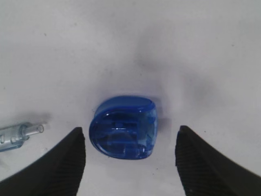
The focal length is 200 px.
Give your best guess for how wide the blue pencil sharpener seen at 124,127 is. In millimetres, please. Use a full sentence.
To grasp the blue pencil sharpener seen at 124,127, the gripper must open about 41 mm.
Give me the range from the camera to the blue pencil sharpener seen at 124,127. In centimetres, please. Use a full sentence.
Seen from the camera, the blue pencil sharpener seen at 124,127 lies at a depth of 11.7 cm.
